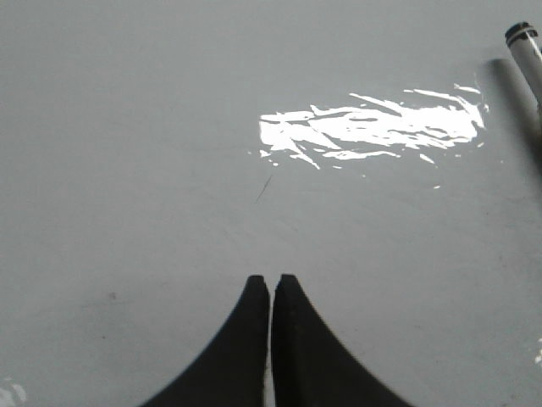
To line the hand up with the marker at (522, 36), how far left or right, and how far up or down (cm)?
right: 13.7cm and up: 6.8cm

tcp to the marker at (522, 36) along the approach axis, how far
I need it in cm.
about 14.2cm

